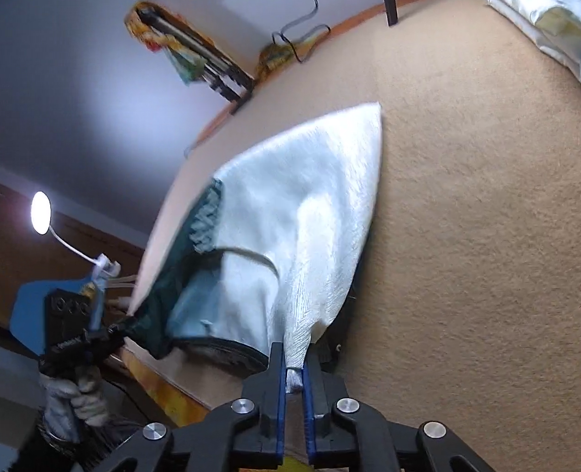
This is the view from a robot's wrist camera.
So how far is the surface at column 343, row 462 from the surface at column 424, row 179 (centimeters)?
15.4 centimeters

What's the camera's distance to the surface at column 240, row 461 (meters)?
0.059 meters

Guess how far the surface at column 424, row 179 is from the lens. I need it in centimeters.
15.8 centimeters

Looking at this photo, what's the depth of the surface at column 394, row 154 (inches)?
7.2 inches

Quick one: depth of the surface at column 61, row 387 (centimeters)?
22.1 centimeters

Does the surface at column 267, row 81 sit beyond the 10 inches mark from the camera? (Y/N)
Y

